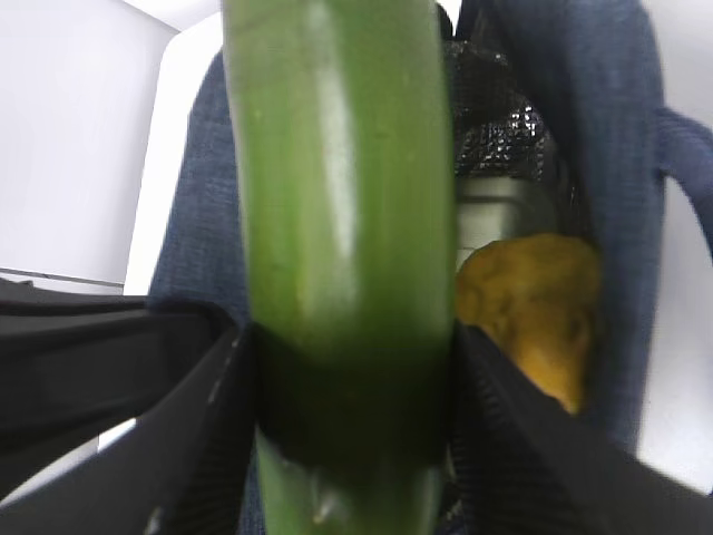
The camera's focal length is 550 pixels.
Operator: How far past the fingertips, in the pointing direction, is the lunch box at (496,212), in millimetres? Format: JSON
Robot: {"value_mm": 137}
